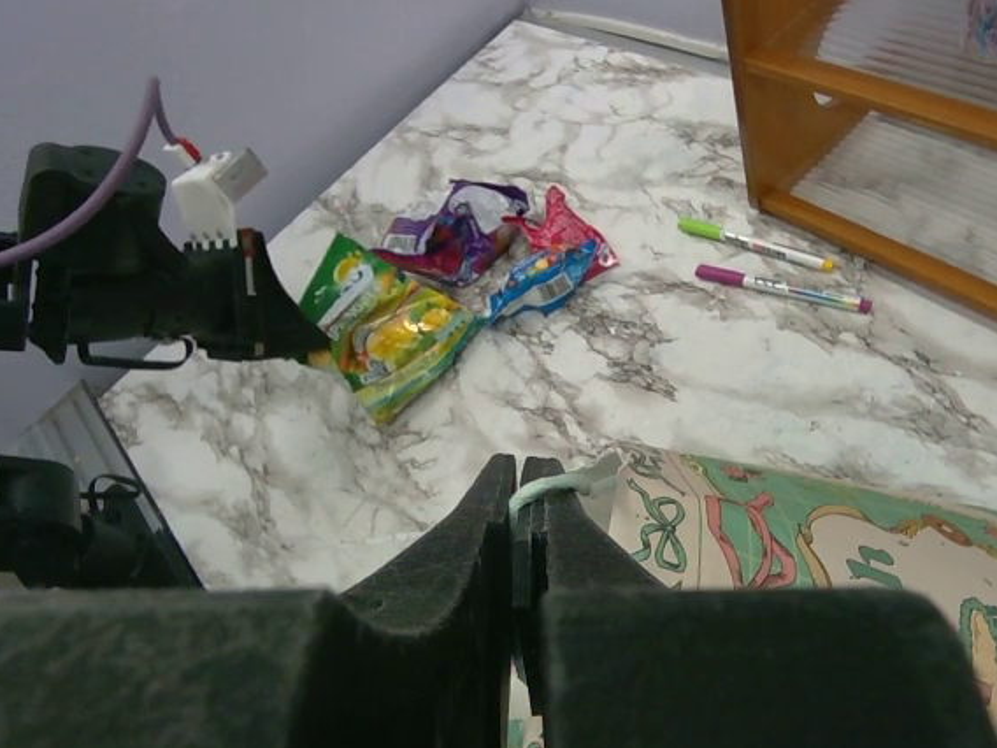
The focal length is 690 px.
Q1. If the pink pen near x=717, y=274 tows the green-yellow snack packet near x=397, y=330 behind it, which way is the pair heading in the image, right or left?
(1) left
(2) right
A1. (2)

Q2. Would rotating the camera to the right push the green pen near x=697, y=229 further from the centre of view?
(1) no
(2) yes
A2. (1)

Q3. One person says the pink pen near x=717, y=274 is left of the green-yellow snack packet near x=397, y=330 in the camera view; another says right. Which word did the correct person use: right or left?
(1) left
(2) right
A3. (2)

